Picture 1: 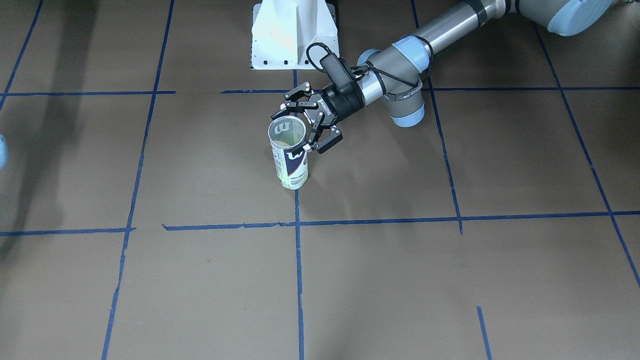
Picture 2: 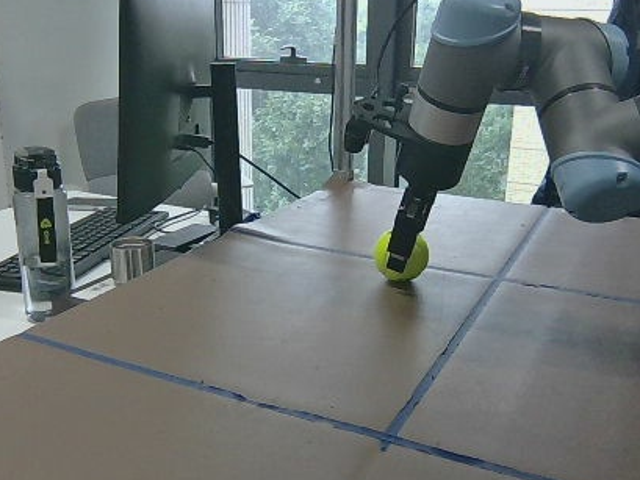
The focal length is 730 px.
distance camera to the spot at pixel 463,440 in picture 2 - 0.568 m
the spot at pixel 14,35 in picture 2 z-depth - 2.205 m
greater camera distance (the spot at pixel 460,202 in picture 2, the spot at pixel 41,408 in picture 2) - the spot at pixel 460,202 in picture 2
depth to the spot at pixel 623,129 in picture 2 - 0.622 m
